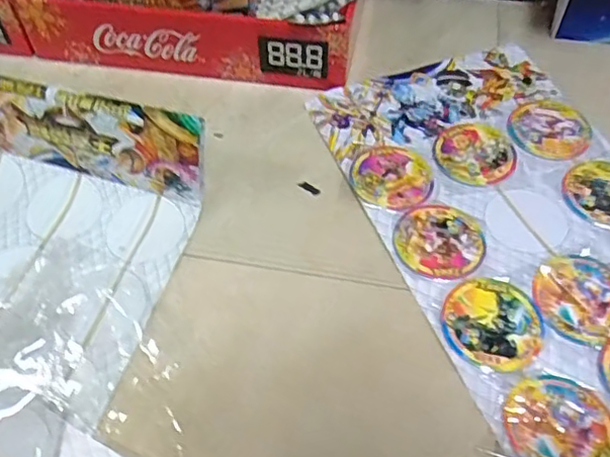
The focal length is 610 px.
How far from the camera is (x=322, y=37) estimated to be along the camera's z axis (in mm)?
746

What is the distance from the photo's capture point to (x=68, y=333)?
1.823ft

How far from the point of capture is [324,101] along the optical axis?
0.796m

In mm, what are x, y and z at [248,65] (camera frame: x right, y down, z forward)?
(-76, -218, 808)

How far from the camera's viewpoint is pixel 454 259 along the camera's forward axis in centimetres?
65.3

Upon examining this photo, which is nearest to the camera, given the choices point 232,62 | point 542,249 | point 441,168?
point 542,249

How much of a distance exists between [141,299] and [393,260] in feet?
0.883

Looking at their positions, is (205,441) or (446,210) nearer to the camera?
(205,441)

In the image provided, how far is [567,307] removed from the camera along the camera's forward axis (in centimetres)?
62.3

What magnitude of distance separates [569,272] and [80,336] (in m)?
0.495

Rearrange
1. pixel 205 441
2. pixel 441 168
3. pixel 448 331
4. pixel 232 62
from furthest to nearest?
pixel 232 62 > pixel 441 168 > pixel 448 331 > pixel 205 441

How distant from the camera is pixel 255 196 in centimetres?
72.0

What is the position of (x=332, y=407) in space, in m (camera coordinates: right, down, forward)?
(0.026, 0.169, 0.572)

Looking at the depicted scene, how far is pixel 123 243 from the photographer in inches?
26.64

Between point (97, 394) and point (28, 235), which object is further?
point (28, 235)

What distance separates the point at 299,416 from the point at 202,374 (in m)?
0.102

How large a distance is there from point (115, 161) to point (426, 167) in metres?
0.365

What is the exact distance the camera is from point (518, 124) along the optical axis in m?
0.773

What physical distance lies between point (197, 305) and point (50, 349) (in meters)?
0.152

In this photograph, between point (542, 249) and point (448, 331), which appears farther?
point (542, 249)

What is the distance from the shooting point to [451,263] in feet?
2.135

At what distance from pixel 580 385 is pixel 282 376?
0.279m

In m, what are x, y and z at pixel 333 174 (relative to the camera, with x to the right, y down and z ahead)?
(0.034, -0.065, 0.726)
